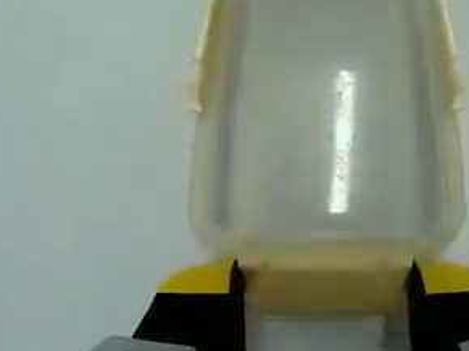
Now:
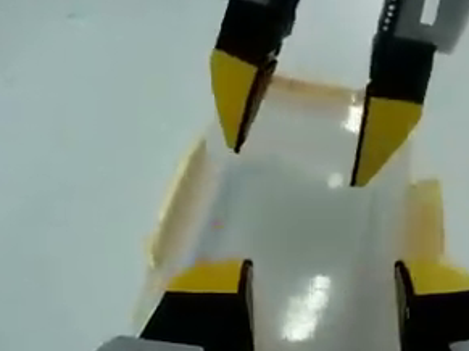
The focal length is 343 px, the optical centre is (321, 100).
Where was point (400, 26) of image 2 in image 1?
moved
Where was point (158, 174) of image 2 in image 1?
out of view
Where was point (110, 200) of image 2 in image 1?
out of view
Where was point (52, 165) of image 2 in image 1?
out of view
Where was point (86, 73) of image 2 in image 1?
out of view
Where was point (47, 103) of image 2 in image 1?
out of view
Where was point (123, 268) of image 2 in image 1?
out of view
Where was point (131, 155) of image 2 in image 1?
out of view
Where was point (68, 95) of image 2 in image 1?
out of view
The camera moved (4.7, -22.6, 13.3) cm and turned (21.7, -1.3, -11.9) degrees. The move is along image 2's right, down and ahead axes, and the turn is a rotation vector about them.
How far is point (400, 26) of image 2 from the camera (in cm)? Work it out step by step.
Same point in image 1: it moved, so can't triangulate
Depth by eye ≈ 11.7 cm
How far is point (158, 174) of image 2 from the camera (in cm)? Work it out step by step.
Same point in image 1: out of view, so can't triangulate
Depth by eye ≈ 22.4 cm
